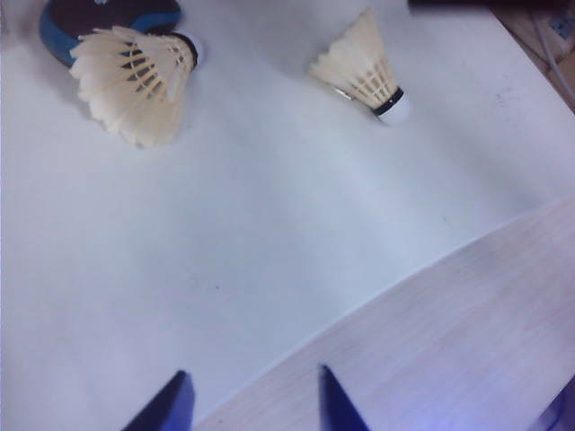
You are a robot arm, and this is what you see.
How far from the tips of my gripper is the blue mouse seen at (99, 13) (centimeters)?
23.7 centimeters

